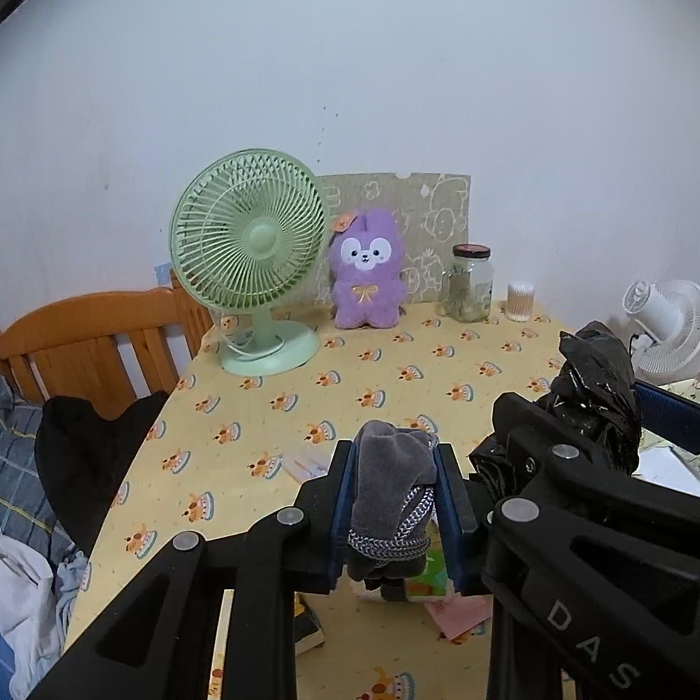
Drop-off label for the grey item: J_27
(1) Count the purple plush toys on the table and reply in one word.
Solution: One
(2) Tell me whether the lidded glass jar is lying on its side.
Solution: No, the lidded glass jar is standing upright.
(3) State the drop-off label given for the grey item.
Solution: The drop-off label for the grey item is J_27.
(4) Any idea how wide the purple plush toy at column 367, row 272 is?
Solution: approximately 12.6 centimetres
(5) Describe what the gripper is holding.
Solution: The gripper is holding a soft grey pouch-like item with a braided cord wrapped around it.
